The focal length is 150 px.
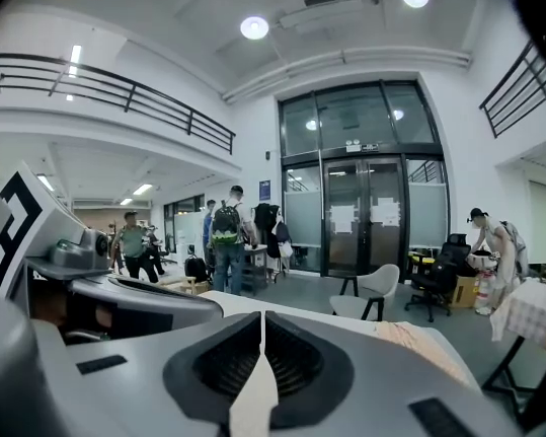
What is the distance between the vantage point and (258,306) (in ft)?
2.08

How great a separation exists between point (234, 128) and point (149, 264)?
12.428 feet

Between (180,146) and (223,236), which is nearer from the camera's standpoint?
(223,236)

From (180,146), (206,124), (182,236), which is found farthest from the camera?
(182,236)

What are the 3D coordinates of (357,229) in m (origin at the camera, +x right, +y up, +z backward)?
(1.619, -0.185, -2.761)

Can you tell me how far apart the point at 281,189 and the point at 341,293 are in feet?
8.45

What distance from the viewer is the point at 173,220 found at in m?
4.62

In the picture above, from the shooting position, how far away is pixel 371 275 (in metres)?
1.20

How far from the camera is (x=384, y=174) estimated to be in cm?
254.3

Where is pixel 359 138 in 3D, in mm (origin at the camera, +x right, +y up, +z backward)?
(1756, 1669, -2812)

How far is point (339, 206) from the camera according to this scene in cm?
294.5

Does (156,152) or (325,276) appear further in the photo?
(325,276)

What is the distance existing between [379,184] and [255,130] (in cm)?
296.0

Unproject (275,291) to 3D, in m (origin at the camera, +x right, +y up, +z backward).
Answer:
(0.041, -1.179, -2.306)

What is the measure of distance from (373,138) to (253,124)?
2707 mm

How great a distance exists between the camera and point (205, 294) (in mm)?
738

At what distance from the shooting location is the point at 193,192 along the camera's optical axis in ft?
13.86

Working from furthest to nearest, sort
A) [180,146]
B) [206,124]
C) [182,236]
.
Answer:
[182,236], [206,124], [180,146]

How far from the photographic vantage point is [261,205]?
120.79 inches

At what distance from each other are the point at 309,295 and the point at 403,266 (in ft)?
6.20

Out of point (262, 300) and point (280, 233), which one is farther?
point (280, 233)

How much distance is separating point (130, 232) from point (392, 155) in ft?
16.03

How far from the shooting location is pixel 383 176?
100.54 inches
